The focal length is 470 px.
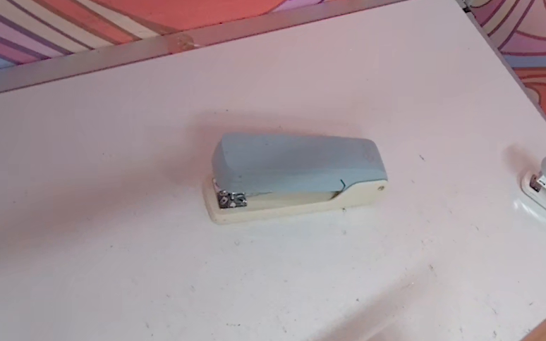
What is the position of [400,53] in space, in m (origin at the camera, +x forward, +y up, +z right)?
(0.554, 0.124, 0.148)

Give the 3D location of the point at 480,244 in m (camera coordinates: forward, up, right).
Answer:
(0.438, -0.067, 0.205)

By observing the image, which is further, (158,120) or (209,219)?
(158,120)

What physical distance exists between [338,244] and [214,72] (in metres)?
0.189

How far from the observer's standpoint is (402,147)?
0.482 m

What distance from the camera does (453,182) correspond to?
0.472m

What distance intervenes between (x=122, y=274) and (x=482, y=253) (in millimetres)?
316

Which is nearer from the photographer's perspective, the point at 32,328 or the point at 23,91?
the point at 32,328

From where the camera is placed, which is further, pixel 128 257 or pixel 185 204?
pixel 185 204

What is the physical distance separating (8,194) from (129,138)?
9.0cm

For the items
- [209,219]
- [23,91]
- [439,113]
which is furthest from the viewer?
[439,113]

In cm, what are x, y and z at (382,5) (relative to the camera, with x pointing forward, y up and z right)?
(60.1, 18.5, 13.7)

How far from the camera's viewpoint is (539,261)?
0.440m

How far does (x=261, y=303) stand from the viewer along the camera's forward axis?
0.371 m

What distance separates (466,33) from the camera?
601mm

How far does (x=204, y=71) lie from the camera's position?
0.481m

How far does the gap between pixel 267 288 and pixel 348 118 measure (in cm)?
19.3

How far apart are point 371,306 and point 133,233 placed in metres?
0.191

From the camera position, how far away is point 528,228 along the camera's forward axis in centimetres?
45.9

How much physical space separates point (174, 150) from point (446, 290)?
0.261m

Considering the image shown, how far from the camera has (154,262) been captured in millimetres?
377

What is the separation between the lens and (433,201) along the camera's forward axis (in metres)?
0.455

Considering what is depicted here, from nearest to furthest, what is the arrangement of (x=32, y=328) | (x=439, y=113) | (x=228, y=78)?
1. (x=32, y=328)
2. (x=228, y=78)
3. (x=439, y=113)
